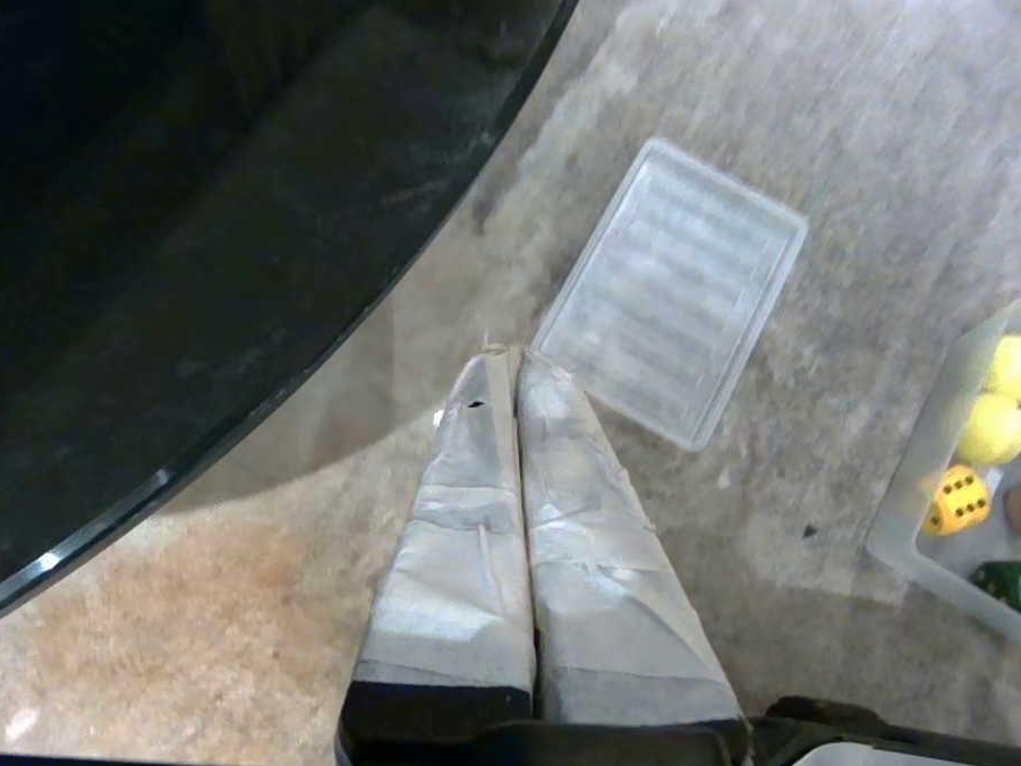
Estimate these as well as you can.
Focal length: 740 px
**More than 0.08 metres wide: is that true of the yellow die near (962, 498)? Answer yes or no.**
no

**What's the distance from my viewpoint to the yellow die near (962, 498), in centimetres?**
63.3 centimetres

